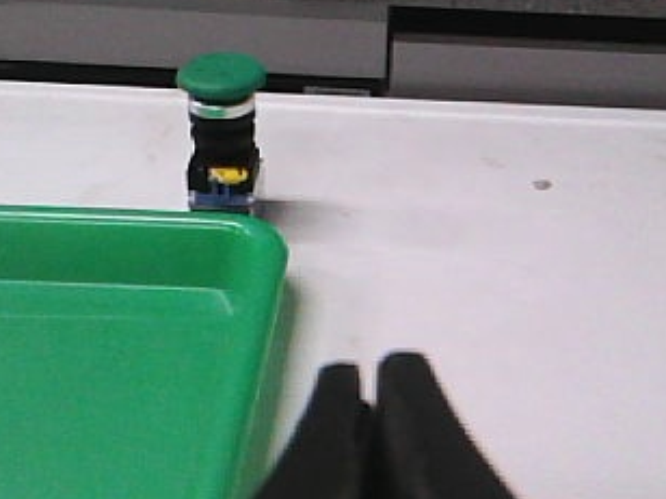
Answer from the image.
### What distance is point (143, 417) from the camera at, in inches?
15.1

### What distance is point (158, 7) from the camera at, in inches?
23.5

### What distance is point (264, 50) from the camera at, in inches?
23.8

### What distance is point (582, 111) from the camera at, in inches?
23.2

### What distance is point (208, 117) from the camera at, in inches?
17.4

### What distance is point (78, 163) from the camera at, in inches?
21.2

